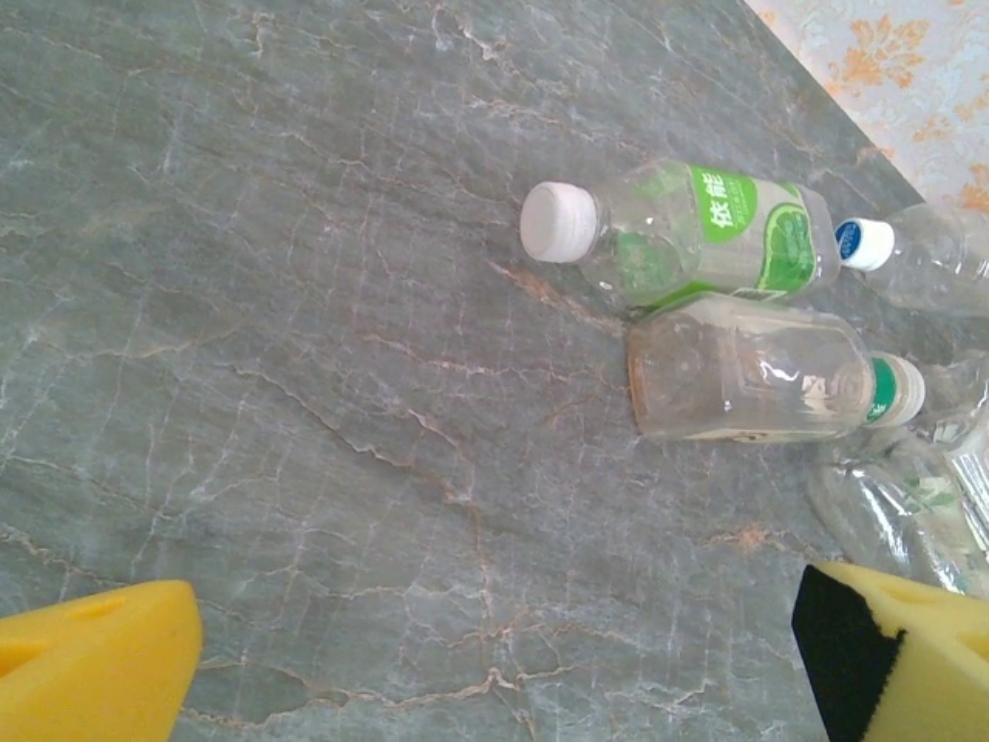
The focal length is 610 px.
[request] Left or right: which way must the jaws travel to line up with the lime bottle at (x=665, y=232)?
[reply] Right
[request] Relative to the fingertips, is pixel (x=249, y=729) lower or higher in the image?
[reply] Lower
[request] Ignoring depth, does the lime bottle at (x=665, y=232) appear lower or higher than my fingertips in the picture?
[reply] Higher
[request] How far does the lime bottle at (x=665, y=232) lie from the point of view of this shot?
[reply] Approximately 24.8cm
